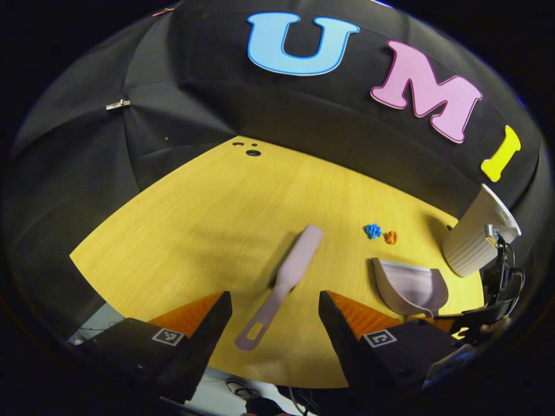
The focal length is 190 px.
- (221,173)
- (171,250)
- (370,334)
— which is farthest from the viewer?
(221,173)

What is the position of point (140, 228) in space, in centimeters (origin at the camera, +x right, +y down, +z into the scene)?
(-25.3, 4.2, 27.3)

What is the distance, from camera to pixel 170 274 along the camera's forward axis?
0.227m

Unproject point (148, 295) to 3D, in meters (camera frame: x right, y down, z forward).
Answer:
(-0.185, 0.141, 0.188)

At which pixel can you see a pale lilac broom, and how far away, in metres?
[285, 280], 0.234 metres

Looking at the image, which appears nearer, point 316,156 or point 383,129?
point 383,129

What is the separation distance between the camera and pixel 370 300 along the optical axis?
0.258 meters

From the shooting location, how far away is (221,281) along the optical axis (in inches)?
9.58

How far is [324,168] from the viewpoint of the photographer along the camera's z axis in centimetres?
61.8

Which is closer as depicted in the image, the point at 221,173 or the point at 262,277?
the point at 262,277

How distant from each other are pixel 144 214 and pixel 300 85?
22.91 inches

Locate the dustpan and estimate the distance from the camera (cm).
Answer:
(409, 286), 28.4 cm

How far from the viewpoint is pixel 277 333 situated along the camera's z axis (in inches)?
7.63

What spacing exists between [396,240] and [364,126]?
40.4cm

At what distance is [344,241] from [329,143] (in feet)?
1.343

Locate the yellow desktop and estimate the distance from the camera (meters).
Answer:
(204, 231), 0.309 meters

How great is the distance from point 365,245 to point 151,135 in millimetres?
799

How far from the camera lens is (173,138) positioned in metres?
0.600

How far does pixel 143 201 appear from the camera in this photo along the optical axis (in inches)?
12.80

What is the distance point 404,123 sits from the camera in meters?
0.427
